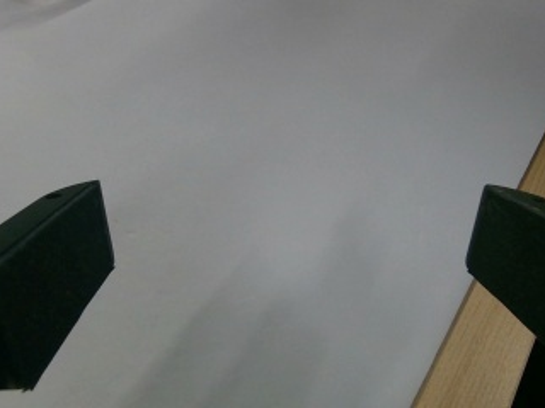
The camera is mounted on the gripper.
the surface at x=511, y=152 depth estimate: 0.196m
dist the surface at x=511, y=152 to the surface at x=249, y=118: 0.140m
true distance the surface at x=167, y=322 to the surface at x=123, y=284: 0.024m
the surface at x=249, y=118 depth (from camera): 0.202m
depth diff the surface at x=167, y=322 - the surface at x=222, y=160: -0.047m
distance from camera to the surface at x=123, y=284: 0.144m
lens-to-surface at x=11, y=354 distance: 0.059m
